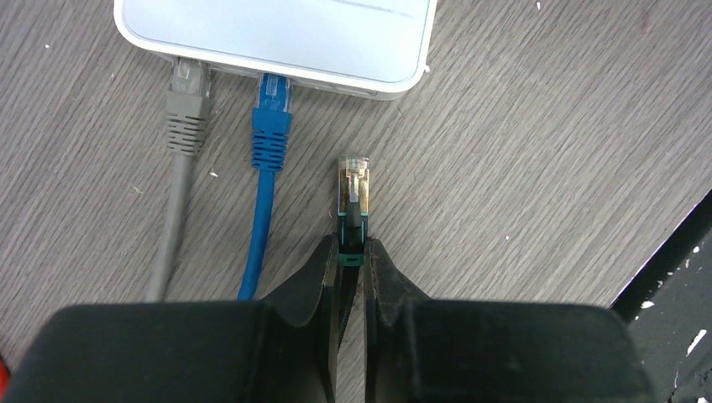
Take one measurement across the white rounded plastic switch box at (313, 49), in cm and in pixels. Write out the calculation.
Actual size ≈ 9.2 cm
Edge pixels: (148, 49), (426, 49)
Size in the image = 426 - 148 = 278 px
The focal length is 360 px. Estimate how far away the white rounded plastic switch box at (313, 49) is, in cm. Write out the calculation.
Distance from the camera = focal length · actual size / size in the image = 360 · 9.2 / 278 = 11.9 cm
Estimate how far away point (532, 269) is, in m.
0.15
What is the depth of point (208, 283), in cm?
15.3
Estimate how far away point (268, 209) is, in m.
0.14
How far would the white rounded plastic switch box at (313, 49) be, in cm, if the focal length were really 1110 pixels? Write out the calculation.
Distance from the camera = focal length · actual size / size in the image = 1110 · 9.2 / 278 = 36.7 cm
